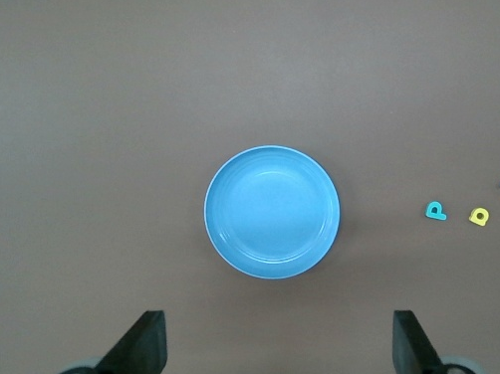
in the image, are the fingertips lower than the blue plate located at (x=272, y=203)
Yes.

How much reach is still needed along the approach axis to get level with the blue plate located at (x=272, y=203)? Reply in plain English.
Ignoring sideways offset, the blue plate located at (x=272, y=203) is ahead of the fingertips along the gripper's axis by 41.6 cm.

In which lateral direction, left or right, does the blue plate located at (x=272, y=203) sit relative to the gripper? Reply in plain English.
Relative to my fingers, the blue plate located at (x=272, y=203) is on my left.

